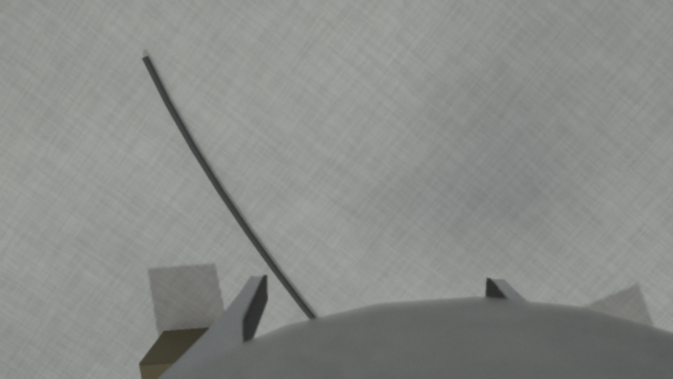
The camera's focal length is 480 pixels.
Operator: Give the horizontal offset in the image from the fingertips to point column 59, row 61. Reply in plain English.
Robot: The left/right displacement of point column 59, row 61 relative to the tool tip is 5.8 inches left.
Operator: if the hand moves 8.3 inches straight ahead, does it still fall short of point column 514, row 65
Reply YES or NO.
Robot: NO
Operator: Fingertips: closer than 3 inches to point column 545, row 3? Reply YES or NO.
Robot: NO
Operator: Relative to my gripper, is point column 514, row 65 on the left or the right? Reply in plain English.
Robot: The lateral correction needed for point column 514, row 65 is to the right.
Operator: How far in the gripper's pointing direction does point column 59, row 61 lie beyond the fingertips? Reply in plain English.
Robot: The remaining forward travel before the fingers are even with point column 59, row 61 is 3.9 inches.
